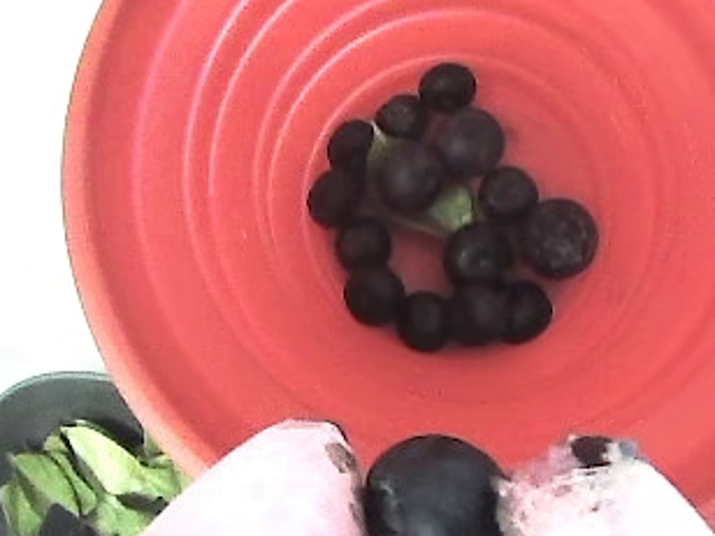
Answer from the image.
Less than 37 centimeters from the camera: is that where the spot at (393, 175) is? Yes
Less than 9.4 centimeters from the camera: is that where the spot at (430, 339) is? No
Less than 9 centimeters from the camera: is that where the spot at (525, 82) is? No
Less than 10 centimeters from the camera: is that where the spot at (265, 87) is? No
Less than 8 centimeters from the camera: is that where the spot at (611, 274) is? No
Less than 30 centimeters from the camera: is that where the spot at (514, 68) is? Yes
